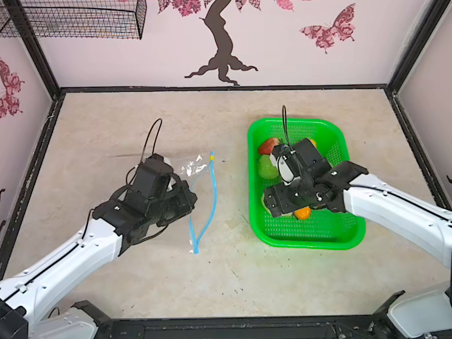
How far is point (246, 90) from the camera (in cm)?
123.5
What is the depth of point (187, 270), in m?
0.868
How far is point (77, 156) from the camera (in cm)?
107.9
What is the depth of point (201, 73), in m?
1.234
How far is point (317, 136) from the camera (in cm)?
103.8
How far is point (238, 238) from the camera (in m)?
0.911
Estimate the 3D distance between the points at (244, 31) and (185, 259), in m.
0.691
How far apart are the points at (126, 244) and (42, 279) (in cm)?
15.3
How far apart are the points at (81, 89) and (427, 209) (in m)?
1.111
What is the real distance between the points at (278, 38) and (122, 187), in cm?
72.7
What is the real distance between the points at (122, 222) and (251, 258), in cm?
41.8
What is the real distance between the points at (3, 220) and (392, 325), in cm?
96.6
